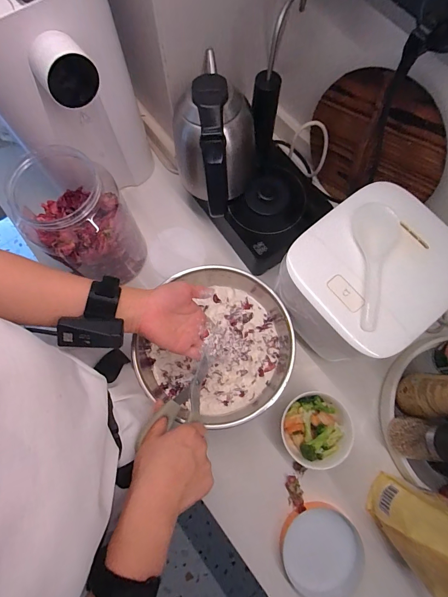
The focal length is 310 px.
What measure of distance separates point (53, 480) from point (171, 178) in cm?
61.3

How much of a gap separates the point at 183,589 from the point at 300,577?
103.0cm

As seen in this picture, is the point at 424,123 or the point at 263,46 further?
the point at 263,46

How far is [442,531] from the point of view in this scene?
373 millimetres

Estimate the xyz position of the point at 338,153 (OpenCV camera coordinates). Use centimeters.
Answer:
(22.4, -28.3, 60.9)

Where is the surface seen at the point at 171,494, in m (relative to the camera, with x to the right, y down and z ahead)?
(-0.055, 0.206, 0.328)

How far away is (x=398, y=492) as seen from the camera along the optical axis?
1.541 feet

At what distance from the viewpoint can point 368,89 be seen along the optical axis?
50.2 cm

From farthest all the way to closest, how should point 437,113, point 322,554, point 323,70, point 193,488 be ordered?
point 323,70 → point 322,554 → point 437,113 → point 193,488

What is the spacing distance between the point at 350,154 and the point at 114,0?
0.47m

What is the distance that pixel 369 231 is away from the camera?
44.1 cm

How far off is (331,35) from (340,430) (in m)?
0.67

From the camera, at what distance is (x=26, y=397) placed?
0.22 meters

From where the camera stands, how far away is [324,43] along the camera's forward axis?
55.6 centimetres

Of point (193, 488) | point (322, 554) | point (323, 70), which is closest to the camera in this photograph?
point (193, 488)

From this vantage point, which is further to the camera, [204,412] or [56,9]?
[204,412]

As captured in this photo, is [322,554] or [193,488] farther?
[322,554]

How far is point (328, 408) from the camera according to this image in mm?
511

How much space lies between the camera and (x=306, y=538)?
1.662 ft

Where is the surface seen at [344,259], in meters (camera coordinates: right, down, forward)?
(0.168, -0.054, 0.434)

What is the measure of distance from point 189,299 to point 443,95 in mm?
453

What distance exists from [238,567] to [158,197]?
1372mm

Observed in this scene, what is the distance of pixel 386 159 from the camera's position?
20.97 inches
